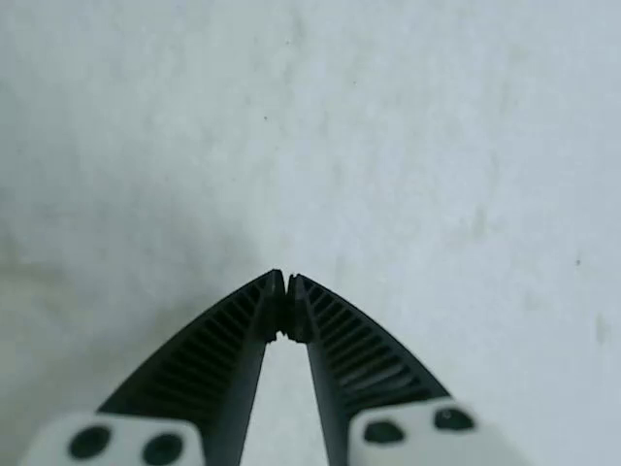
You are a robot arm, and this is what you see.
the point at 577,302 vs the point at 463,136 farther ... The point at 577,302.
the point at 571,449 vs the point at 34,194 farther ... The point at 571,449.
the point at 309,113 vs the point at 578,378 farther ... The point at 578,378.
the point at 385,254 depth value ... 18.0 centimetres.
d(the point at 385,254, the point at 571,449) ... 15.5 centimetres.
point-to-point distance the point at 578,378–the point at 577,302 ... 4.0 centimetres.
